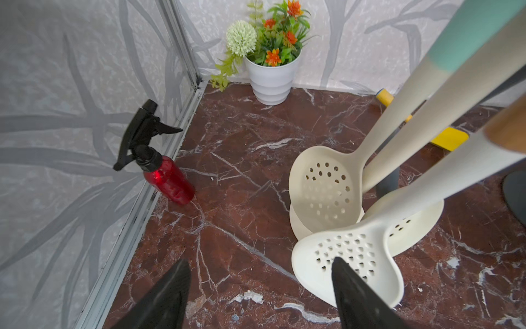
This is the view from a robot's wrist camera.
Say how the jaws should travel, in their own frame, to arrive at the flower pot @ (272, 79). [inches] Use a full sentence.
Using the gripper's own axes, the move from the fingertips to the flower pot @ (272, 79) is 0.9 in right, 2.3 in up and 14.7 in forward.
Lateral offset, tool tip to the red spray bottle @ (168, 176), in inches? Use a full sentence.
Centering the tool tip on the red spray bottle @ (168, 176) calls for a sideways translation of 5.9 in left.
How far does the TCP still need to travel forward to reach the level of the red spray bottle @ (168, 176), in inches? Use a full sentence.
Depth-wise, along the approach, the red spray bottle @ (168, 176) lies in front of the fingers by 7.5 in.
